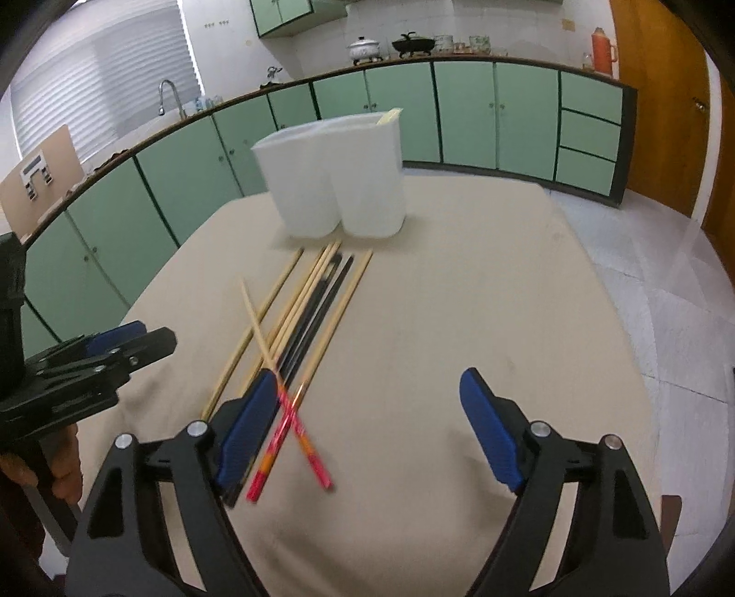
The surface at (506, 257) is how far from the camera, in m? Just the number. 0.24
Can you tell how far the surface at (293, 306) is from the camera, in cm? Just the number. 24
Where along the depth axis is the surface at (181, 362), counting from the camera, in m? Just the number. 0.21
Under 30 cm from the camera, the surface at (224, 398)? Yes
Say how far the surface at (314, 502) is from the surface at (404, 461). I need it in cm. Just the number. 6
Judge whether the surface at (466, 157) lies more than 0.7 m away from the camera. Yes
